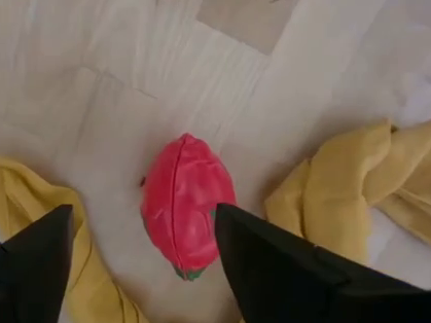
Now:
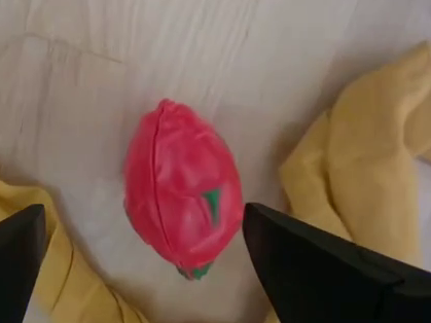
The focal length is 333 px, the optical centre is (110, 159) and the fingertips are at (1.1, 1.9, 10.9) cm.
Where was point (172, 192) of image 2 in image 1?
[184, 207]
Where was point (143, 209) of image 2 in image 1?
[159, 217]
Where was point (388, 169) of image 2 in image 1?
[349, 212]
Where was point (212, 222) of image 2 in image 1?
[211, 234]
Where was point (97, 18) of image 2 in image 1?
[140, 61]
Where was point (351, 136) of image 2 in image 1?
[324, 182]
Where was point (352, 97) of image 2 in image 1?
[328, 151]
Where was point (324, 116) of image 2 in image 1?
[305, 163]
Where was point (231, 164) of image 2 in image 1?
[232, 191]
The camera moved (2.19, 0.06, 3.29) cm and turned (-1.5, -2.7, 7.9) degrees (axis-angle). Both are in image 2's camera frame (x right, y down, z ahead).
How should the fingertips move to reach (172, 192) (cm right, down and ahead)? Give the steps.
Match in image 1: (184, 207)
Lens distortion: small
Corrected for the turn = (184, 207) rotated by (1.5, 2.7, -7.9) degrees = (206, 187)
Parallax in x = 206 - 172 = 34 px
Pixels from centre = 206 - 110 = 96 px
Depth = (focal length * move right - pixels from centre * move ahead) / parallax = (333 * 2.19 - 96 * 3.29) / 34 = (729.27 - 315.84) / 34 = 413.43 / 34 = 12.2 cm
Right of the camera = (x - centre x) * depth / focal length = (172 - 110) * 12.2 / 333 = 2.3 cm
Down from the camera = (y - centre y) * depth / focal length = (192 - 159) * 12.2 / 333 = 1.2 cm
Offset = (right, down, depth) - fingertips = (2.3, 1.2, 12.2) - (1.1, 1.9, 10.9) = (1.2, -0.7, 1.3) cm
Between the fingers? maybe
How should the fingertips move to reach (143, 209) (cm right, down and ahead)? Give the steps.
Match in image 1: (159, 217)
Lens distortion: small
Corrected for the turn = (159, 217) rotated by (1.5, 2.7, -7.9) degrees = (182, 200)
Parallax in x = 182 - 143 = 39 px
Pixels from centre = 182 - 110 = 72 px
Depth = (focal length * move right - pixels from centre * move ahead) / parallax = (333 * 2.19 - 72 * 3.29) / 39 = (729.27 - 236.88) / 39 = 492.39 / 39 = 12.6 cm
Right of the camera = (x - centre x) * depth / focal length = (143 - 110) * 12.6 / 333 = 1.2 cm
Down from the camera = (y - centre y) * depth / focal length = (209 - 159) * 12.6 / 333 = 1.9 cm
Offset = (right, down, depth) - fingertips = (1.2, 1.9, 12.6) - (1.1, 1.9, 10.9) = (0.1, 0.0, 1.7) cm
Between the fingers? no
